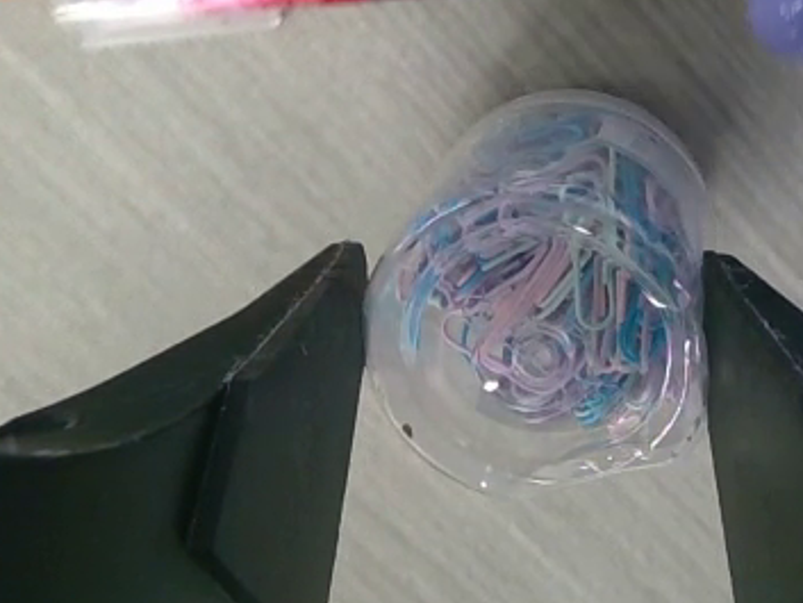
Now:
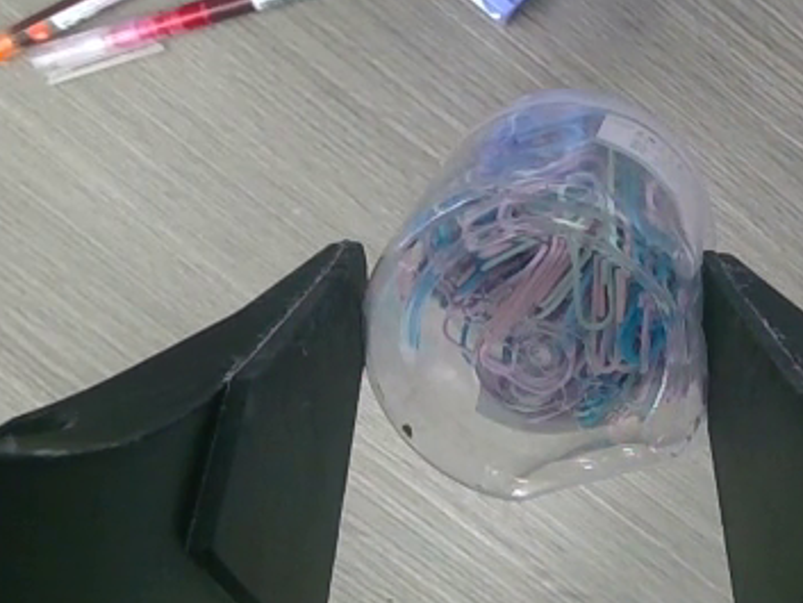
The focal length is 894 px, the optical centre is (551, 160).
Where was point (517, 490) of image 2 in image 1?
moved
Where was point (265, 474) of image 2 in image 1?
on the gripper
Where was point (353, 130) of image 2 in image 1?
hidden
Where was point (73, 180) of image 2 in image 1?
[120, 196]
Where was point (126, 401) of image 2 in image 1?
on the gripper
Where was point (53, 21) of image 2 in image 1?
out of view
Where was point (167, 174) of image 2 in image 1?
[267, 215]
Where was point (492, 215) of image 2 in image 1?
moved
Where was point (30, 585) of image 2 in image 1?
on the gripper
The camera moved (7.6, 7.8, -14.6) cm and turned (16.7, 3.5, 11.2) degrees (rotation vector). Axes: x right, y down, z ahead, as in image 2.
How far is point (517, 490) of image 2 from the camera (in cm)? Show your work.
Same point in image 1: it moved, so can't triangulate
Estimated depth: about 14.3 cm
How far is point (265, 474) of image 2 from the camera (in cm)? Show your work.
Same point in image 1: it moves with the camera, so can't triangulate
Estimated depth: about 9.1 cm
